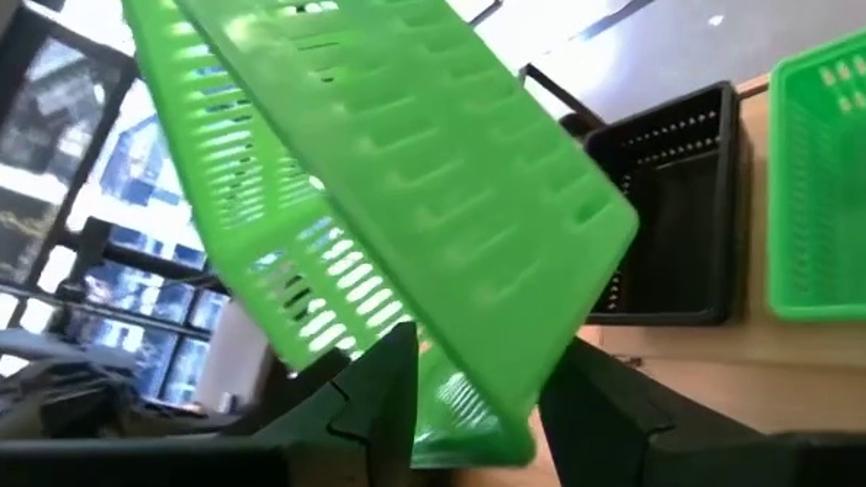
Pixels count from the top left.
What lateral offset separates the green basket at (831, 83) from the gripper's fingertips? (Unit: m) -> right by 0.215 m
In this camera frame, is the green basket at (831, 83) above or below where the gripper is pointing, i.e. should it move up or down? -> up
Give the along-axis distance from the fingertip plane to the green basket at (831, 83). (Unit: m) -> around 0.191 m
